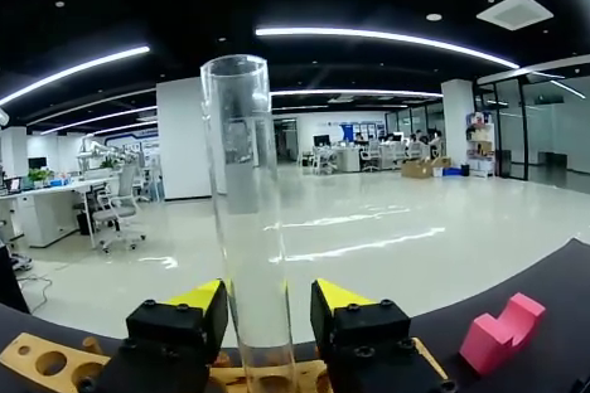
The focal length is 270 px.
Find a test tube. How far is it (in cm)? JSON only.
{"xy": [240, 139], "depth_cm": 9.2}
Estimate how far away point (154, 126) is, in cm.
518.5
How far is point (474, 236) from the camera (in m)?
2.14
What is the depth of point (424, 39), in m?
3.25
